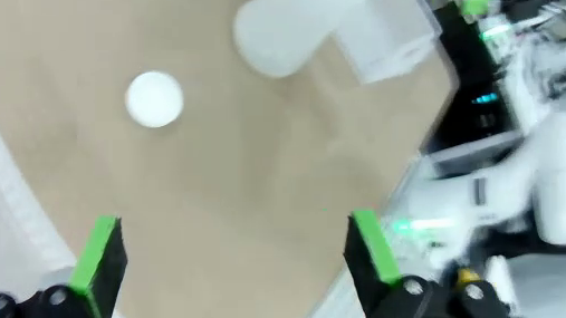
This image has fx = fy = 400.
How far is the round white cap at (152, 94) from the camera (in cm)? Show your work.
Physical span ≈ 5.5 cm
Endpoints: (141, 73), (167, 124)
Span in pixels = √((167 − 141)² + (124 − 73)²) = 57 px
Distance from the camera = focal length × physical span ÷ span in pixels = 400 × 5.5 ÷ 57 = 38.6 cm
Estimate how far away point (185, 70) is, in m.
0.423
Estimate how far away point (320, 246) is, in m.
0.458
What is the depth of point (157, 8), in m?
0.426
